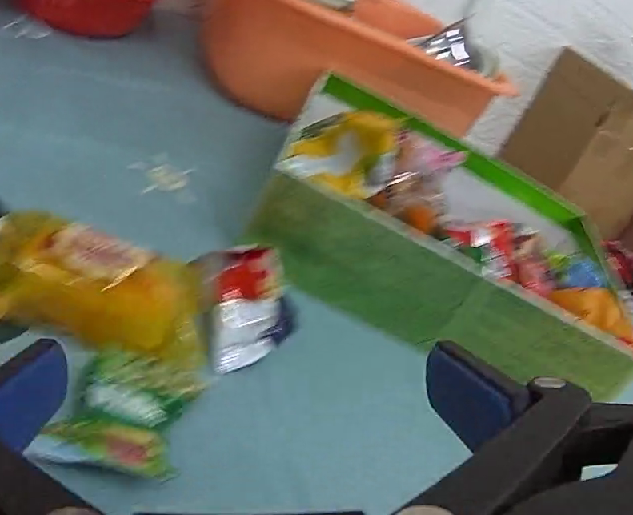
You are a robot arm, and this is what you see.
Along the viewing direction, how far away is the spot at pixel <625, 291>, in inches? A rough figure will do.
It's roughly 34 inches from the lens.

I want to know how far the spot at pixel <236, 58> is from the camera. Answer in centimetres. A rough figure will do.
Roughly 49 centimetres from the viewpoint.

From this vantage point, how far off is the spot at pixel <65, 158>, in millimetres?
Estimated at 344 millimetres.

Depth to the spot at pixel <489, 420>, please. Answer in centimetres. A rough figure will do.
The camera is 11 centimetres from the spot at pixel <489, 420>.

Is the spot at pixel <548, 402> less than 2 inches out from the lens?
No

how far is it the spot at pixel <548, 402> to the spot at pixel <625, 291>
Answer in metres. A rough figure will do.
About 0.88 metres apart.

